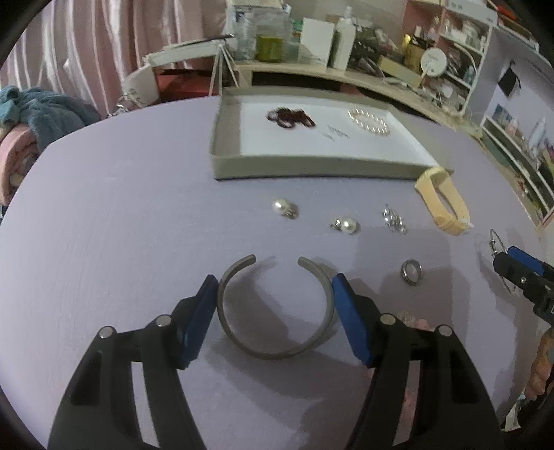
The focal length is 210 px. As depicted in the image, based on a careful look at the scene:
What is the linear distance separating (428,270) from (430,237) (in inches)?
1.55

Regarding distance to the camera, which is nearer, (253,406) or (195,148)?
(253,406)

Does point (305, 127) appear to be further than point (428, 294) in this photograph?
Yes

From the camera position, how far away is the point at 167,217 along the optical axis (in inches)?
6.20

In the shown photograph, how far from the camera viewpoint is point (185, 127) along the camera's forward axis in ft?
0.79

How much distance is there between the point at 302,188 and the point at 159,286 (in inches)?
5.58

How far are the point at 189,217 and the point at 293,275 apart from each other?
3.62 inches

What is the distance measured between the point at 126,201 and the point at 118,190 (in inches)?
0.96

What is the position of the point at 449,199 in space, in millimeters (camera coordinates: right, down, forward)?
(207, -32, 191)

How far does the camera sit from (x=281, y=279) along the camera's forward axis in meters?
0.14

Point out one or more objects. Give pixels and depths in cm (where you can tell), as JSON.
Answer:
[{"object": "grey open cuff bangle", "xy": [277, 350]}, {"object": "dark red bead bracelet", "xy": [289, 117]}, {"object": "shallow grey tray", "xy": [311, 170], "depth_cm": 18.8}, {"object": "ring", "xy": [411, 272]}, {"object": "pearl bracelet", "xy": [368, 123]}, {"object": "cream watch band", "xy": [443, 204]}]

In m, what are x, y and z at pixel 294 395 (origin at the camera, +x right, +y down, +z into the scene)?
(0.010, 0.097, 0.094)

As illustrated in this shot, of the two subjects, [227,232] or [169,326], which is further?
[227,232]

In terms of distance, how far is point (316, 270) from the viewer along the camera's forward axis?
0.443 feet

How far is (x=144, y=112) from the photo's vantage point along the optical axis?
0.28 metres

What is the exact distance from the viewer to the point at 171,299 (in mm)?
121

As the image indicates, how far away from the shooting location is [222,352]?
106 mm

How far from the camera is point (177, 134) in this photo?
23.2 centimetres
